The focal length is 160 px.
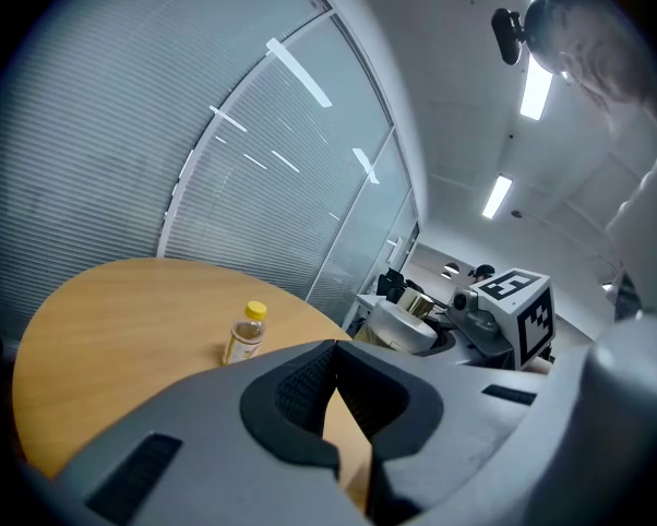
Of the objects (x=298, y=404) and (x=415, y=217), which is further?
(x=415, y=217)

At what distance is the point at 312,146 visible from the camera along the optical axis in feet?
2.856

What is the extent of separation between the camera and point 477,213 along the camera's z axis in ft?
9.679

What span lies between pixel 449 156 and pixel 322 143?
279.1 cm

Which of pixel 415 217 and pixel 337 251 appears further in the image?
pixel 415 217

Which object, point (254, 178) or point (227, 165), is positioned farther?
point (254, 178)

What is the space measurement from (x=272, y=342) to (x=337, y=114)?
4.249ft

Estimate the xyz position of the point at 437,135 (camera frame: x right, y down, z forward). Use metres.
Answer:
(1.763, -2.102, 1.989)

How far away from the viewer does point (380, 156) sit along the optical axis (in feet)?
4.425

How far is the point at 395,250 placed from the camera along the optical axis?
271.6 centimetres

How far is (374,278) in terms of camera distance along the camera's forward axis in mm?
2579

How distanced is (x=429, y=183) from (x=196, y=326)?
3.700 metres

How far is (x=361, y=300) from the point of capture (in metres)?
1.556

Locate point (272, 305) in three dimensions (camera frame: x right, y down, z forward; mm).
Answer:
(-247, 185, 696)

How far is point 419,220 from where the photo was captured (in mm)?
3109

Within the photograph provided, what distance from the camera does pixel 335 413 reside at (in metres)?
0.317

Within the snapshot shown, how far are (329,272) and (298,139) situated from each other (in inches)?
43.58

